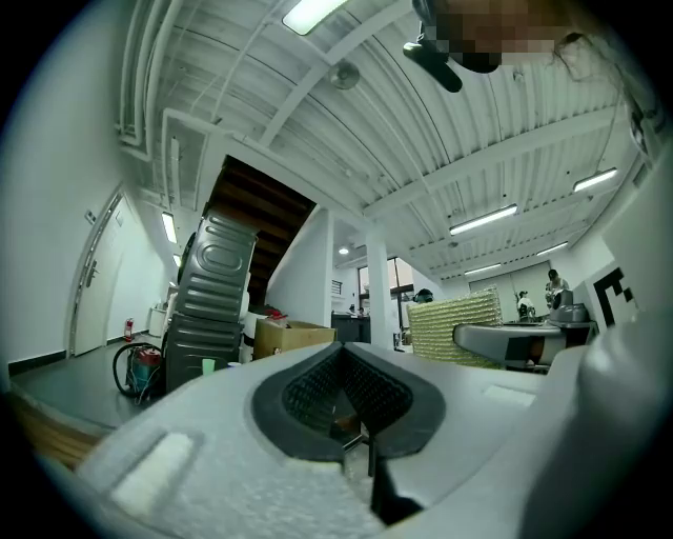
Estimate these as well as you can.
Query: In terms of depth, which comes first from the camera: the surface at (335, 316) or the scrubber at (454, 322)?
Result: the scrubber at (454, 322)
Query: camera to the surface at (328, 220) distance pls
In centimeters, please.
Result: 204.2cm
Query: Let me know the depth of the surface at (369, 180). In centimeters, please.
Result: 187.7cm
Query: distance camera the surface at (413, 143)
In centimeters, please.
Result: 137.4cm
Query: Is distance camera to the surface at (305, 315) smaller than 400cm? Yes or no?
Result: yes
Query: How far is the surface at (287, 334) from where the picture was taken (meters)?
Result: 1.043m
